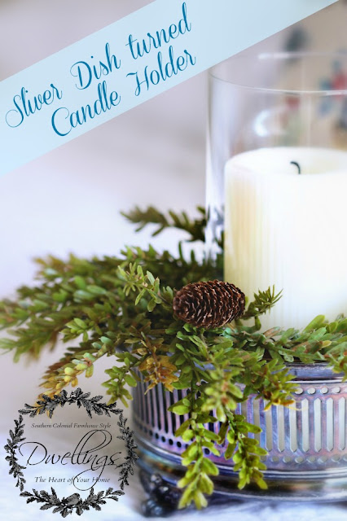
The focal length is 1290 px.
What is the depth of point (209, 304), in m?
0.602
